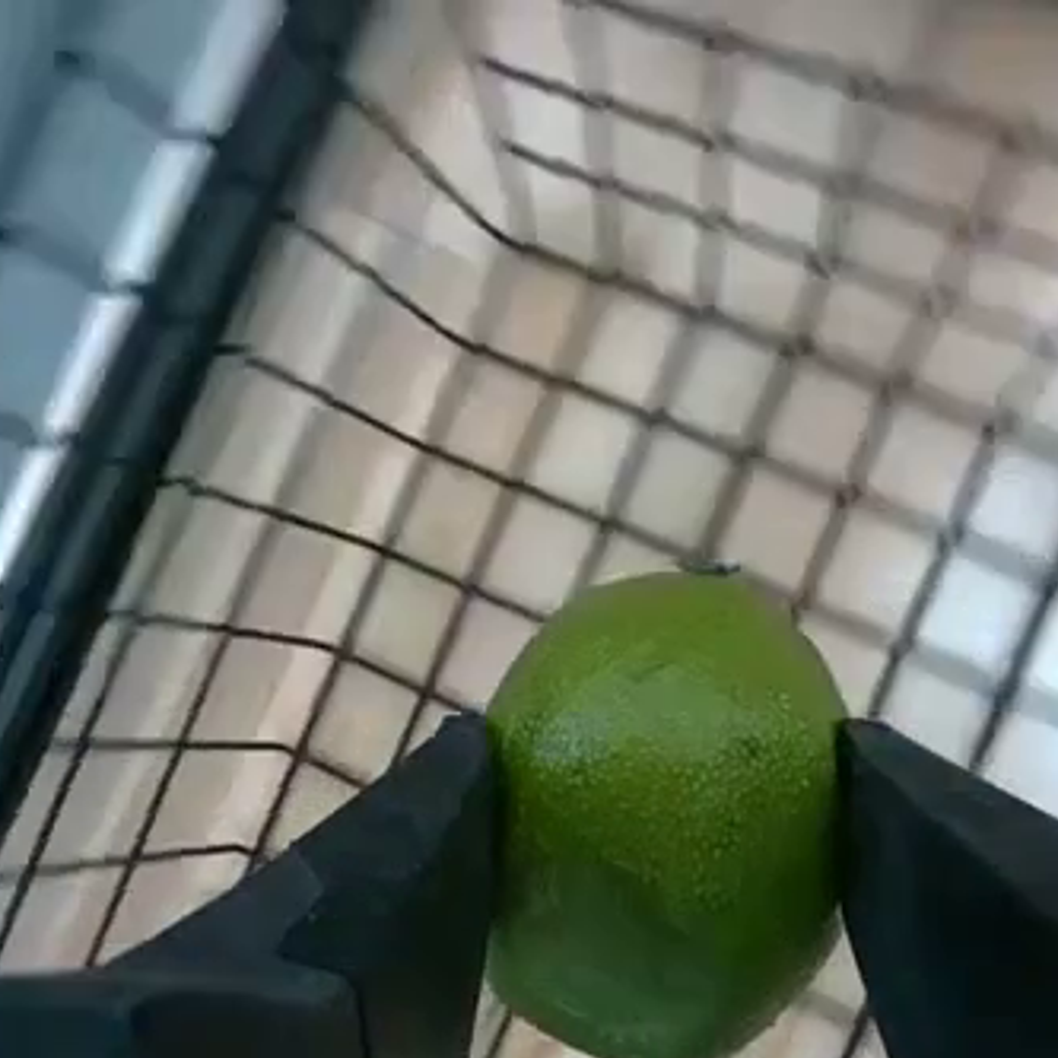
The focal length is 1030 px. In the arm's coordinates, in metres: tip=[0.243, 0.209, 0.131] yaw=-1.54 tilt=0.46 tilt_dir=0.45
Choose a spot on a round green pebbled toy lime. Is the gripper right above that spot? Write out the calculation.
Round green pebbled toy lime: pixel (659, 811)
Going straight down, the gripper lands at: (666, 761)
Gap right in the picture ≈ 0.001 m
Gap up in the picture ≈ -0.003 m
Picture right, in the arm's axes = (cos(yaw), sin(yaw)) = (cos(-1.54), sin(-1.54)) = (0.031, -1.000)
Picture up, in the arm's axes = (-sin(yaw), cos(yaw)) = (1.000, 0.031)
Move = gap right × picture right + gap up × picture up = 0.001 × (0.031, -1.000) + (-0.003) × (1.000, 0.031) = (-0.003, -0.001) m
Target = tip + move = (0.243, 0.209) + (-0.003, -0.001) = (0.240, 0.208) m
Distance to move = √((-0.003)² + (-0.001)²) = 0.003 m
Lined up (within 0.02 m)? 0.003 < 0.02, so yes
